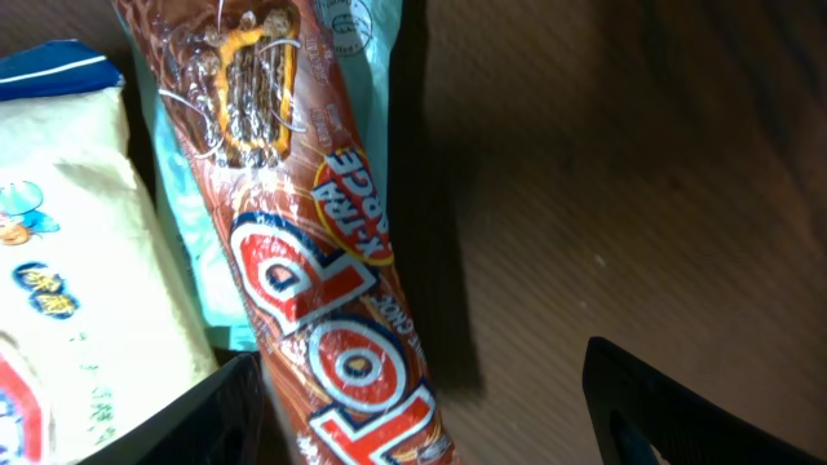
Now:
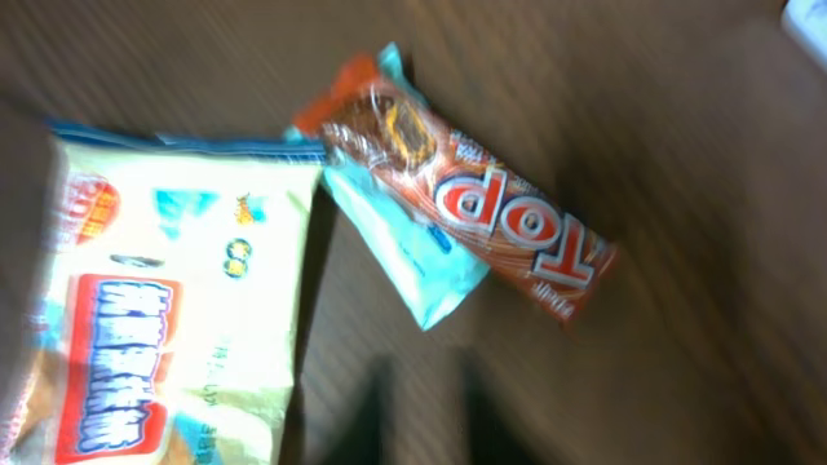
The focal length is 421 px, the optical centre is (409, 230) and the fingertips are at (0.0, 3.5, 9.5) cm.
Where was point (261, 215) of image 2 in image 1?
[45, 221]
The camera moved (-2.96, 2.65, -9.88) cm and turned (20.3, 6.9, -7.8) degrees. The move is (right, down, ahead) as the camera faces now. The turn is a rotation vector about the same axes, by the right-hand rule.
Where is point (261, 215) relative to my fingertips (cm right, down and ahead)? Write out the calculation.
In image 1: (45, 221)
Lens distortion: small
Without the rotation = (45, 221) rotated by (-20.3, -6.9, 7.8) degrees = (-77, 320)
Disparity in x = -77 − 261 = -338 px
Pixels from centre = -77 − 409 = -486 px
Depth = (focal length × move right − pixels from centre × move ahead) / disparity = (421 × (-2.96) − (-486) × (-9.88)) / (-338) = (-1246.16 − 4801.68) / (-338) = -6047.84 / (-338) = 17.9 cm
Right of the camera = (x − centre x) × depth / focal length = (261 − 409) × 17.9 / 421 = -6.3 cm
Down from the camera = (y − centre y) × depth / focal length = (215 − 230) × 17.9 / 421 = -0.6 cm
Offset = (right, down, depth) − fingertips = (-6.3, -0.6, 17.9) − (0.0, 3.5, 9.5) = (-6.3, -4.1, 8.4) cm
Between the fingers? no
